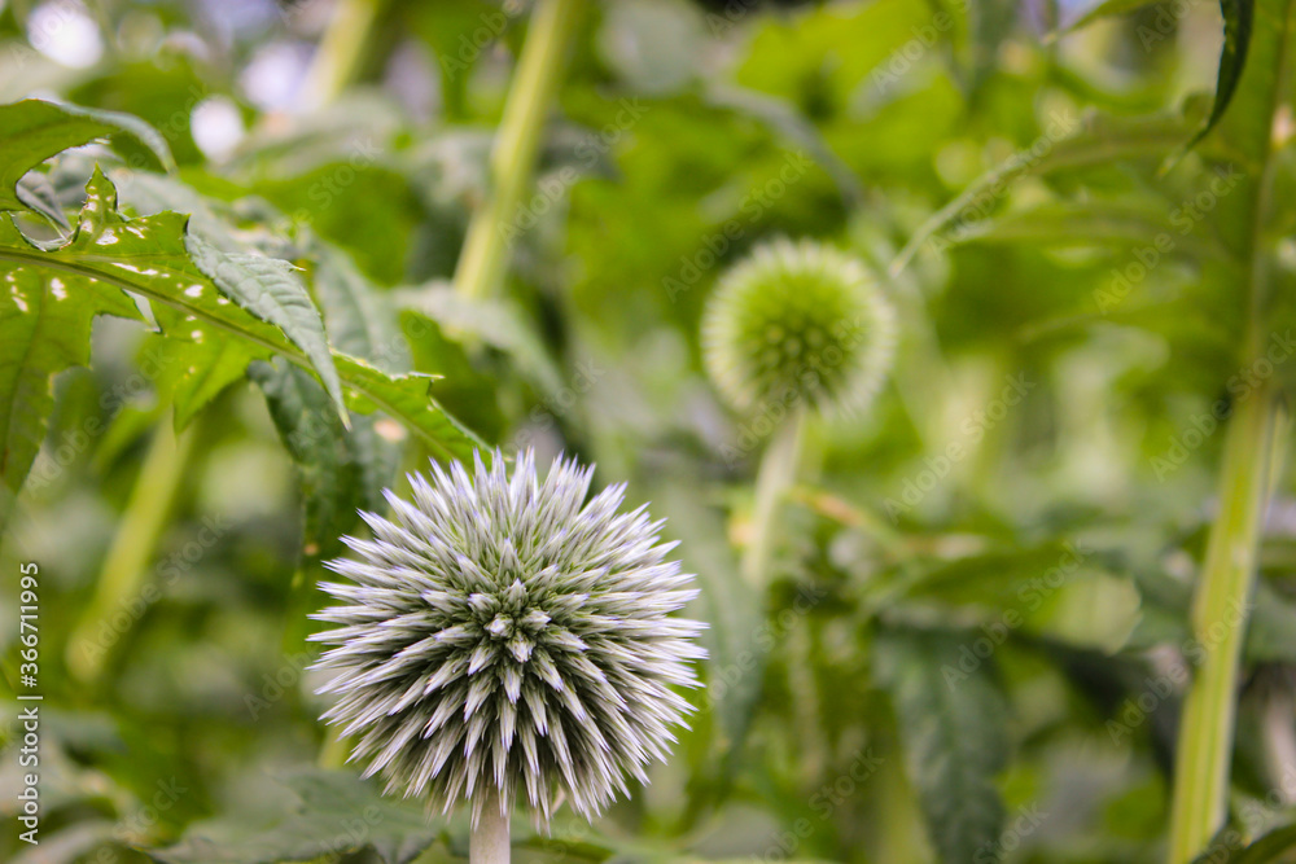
The distance of the serrated green leaf at (320,455) from the green stem at (130,551) is about 11.5 cm.
The physical width of the green flower bud at (798,329) comes out to 3.3 cm.
To grasp the dense spiky sphere at (508,641), the gripper must open about 4.6 cm.
The true width of the green stem at (130,551) is 0.8 cm.
From the camera's viewpoint, the farther of the serrated green leaf at (320,455) and the green flower bud at (798,329) is the green flower bud.
In this image, the depth of the dense spiky sphere at (508,641) is roughly 13.8 cm.
